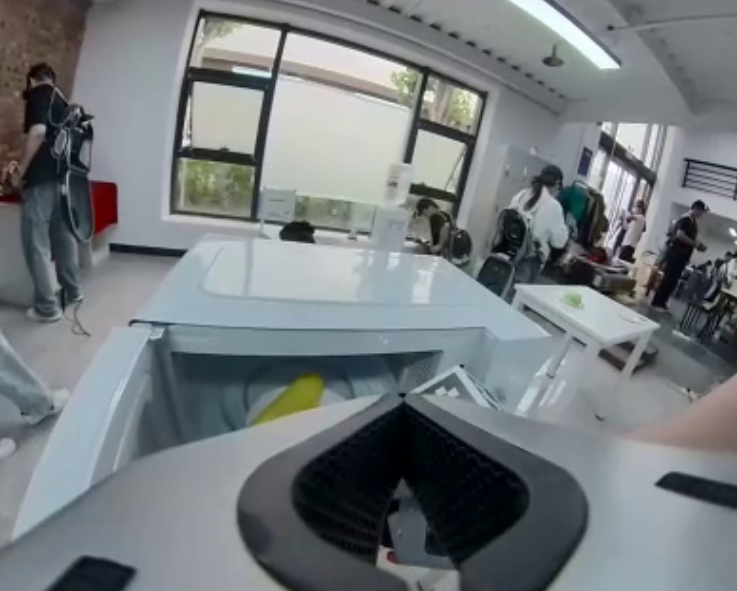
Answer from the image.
Ranking the point at (496,48) and the point at (603,52) by depth, the farther comes out as the point at (496,48).
The depth of the point at (407,130) is 2.88 meters.
The z-distance from the camera to the point at (578,244) is 3.66 meters.
Ranking the point at (439,37) and the point at (435,90) by depth, the farther comes out as the point at (435,90).
As the crow flies, the point at (439,37) to the point at (435,90) is 0.64 meters.
Relative to the camera, the point at (168,105) sits at a depth of 1.96 meters.
In the real scene, the point at (168,105) and the point at (496,48) are separated by 3.24 meters, point to point.
